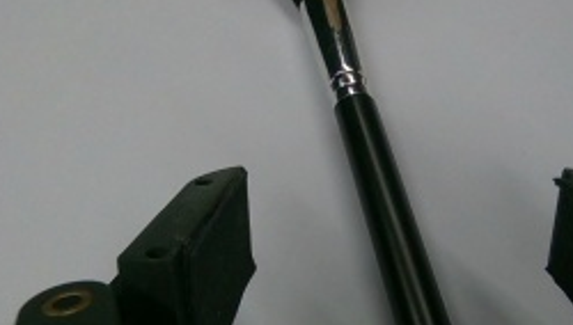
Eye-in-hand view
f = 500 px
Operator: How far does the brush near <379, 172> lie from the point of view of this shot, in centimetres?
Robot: approximately 12.3 cm
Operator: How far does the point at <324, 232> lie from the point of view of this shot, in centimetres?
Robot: approximately 12.9 cm
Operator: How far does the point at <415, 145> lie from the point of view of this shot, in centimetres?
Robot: approximately 13.9 cm
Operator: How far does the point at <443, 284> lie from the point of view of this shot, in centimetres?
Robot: approximately 11.7 cm
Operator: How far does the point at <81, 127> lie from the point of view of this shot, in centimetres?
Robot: approximately 16.2 cm
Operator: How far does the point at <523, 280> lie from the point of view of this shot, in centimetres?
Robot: approximately 11.4 cm
